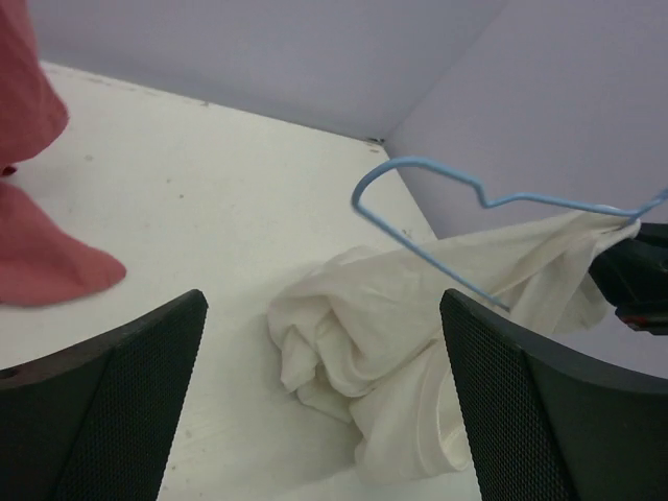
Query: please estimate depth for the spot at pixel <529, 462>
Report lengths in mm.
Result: Approximately 86 millimetres.
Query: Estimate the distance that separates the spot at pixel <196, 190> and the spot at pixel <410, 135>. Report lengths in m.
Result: Approximately 0.597 metres.
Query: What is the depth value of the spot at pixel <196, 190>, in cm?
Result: Approximately 53.9 centimetres.
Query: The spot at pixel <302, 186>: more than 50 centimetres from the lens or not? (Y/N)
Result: Y.
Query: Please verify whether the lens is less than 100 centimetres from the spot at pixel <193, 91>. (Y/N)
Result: Y.
